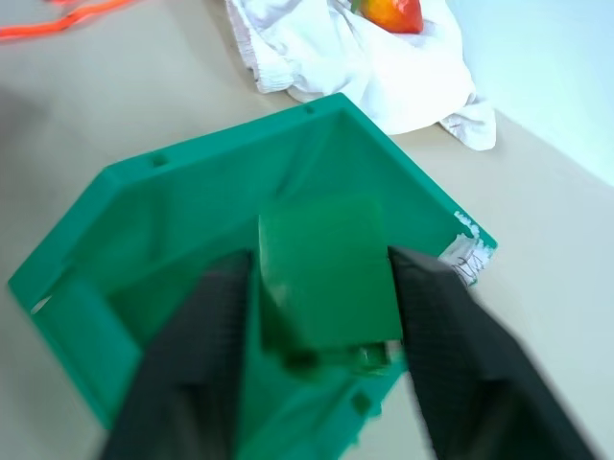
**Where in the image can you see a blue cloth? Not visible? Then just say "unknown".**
unknown

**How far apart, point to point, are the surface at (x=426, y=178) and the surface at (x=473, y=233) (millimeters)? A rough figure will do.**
40

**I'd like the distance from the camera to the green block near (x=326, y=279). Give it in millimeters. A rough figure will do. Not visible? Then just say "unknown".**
89

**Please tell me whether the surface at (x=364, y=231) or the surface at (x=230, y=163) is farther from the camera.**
surface at (x=230, y=163)

